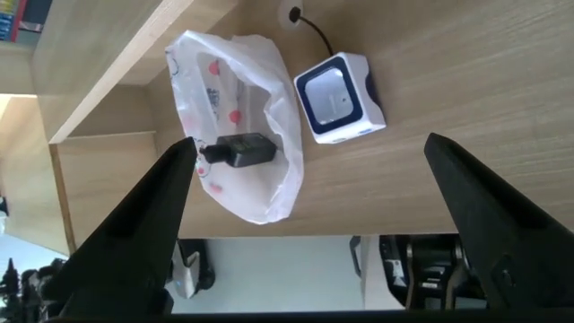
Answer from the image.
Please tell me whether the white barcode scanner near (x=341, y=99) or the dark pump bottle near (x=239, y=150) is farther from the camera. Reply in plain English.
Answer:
Given the white barcode scanner near (x=341, y=99) and the dark pump bottle near (x=239, y=150), the farther one from the lens is the dark pump bottle.
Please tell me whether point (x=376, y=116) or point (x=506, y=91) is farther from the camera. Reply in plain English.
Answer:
Given point (x=376, y=116) and point (x=506, y=91), the farther one from the lens is point (x=376, y=116).
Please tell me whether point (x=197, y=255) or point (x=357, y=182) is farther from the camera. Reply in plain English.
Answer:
Given point (x=197, y=255) and point (x=357, y=182), the farther one from the lens is point (x=197, y=255).
